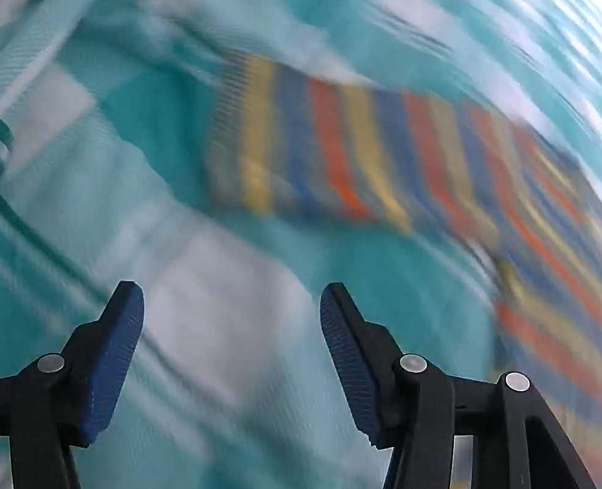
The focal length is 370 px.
| camera range to the striped garment at [356, 150] | 23.1 cm |
| depth at point [226, 475] | 14.7 cm |
| sensor-to-point [233, 219] distance | 18.8 cm |
| deeper object, point [355, 109] vs point [209, 316] | point [355, 109] |
| point [42, 127]/point [259, 107] farther from lens | point [259, 107] |
| camera range to point [215, 245] | 18.2 cm |
